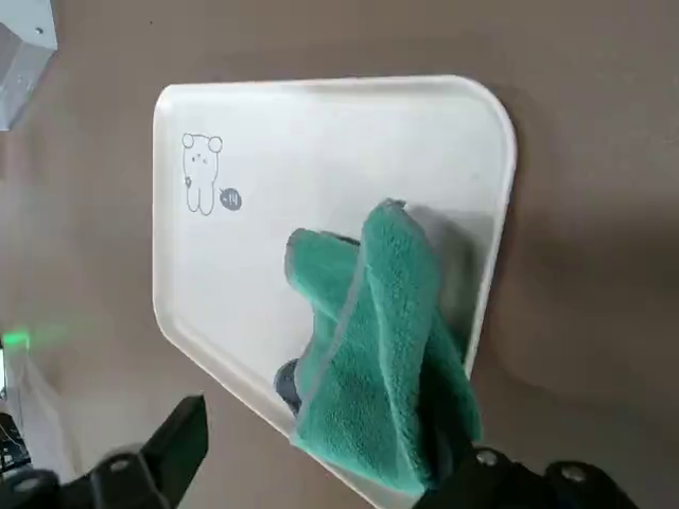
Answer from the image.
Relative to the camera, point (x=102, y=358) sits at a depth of 21.6 inches.
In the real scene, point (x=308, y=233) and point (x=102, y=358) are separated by 18.6 inches, point to point.
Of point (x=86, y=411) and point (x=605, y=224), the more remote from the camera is point (x=86, y=411).
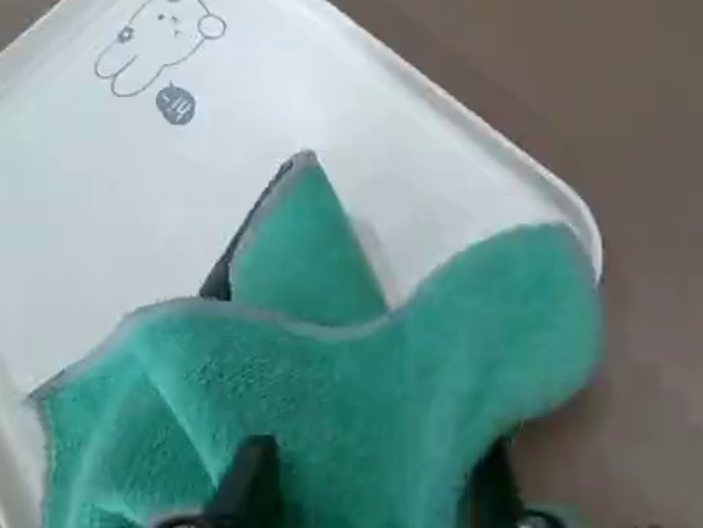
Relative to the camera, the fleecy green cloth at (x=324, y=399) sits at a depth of 6.2 inches.
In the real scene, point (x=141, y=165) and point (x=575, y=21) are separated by 7.7 inches, point to point.
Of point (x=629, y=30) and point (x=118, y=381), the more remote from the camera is point (x=629, y=30).
